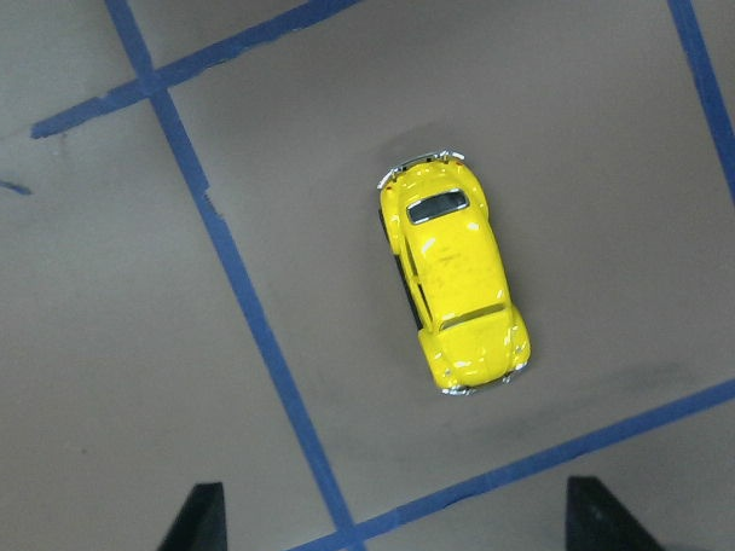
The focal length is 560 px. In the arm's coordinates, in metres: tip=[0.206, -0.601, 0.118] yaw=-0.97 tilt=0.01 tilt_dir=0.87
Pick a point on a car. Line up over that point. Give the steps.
Car: pixel (456, 291)
Where the gripper would land: (376, 385)
Gap right in the image ≈ 0.034 m
Gap up in the image ≈ 0.050 m
Image right, in the arm's axes = (cos(yaw), sin(yaw)) = (cos(-0.97), sin(-0.97)) = (0.565, -0.825)
Image up, in the arm's axes = (-sin(yaw), cos(yaw)) = (0.825, 0.565)
Move = gap right × image right + gap up × image up = 0.034 × (0.565, -0.825) + 0.050 × (0.825, 0.565) = (0.060, 0.000) m
New position = tip + move = (0.206, -0.601) + (0.060, 0.000) = (0.266, -0.601) m
Length of the move = √(0.060² + 0.000²) = 0.060 m
Lined up already (within 0.02 m)? 0.060 ≥ 0.02, so no
